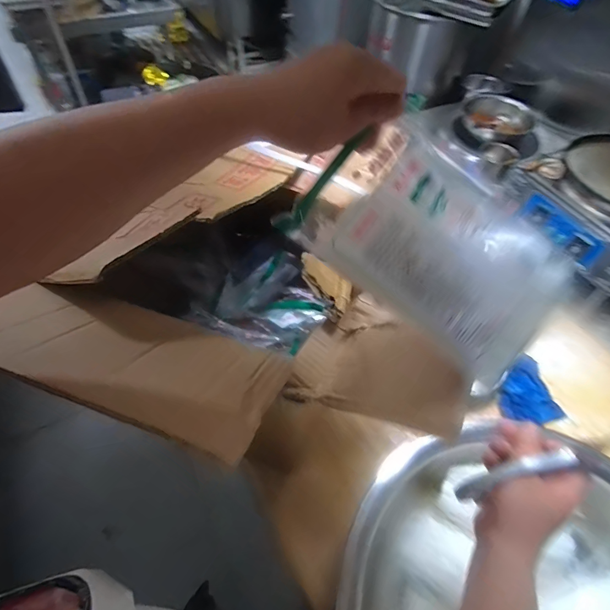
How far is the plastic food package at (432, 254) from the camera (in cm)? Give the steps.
Edge pixels: (301, 229), (487, 394)
Actual size ~ 20.0 cm
Size in the image = sqrt((487 - 301)**2 + (394 - 229)**2) = 249 px
Focal length ~ 390 px
Depth = focal length * actual size / size in the image = 390 * 20.0 / 249 = 31.3 cm
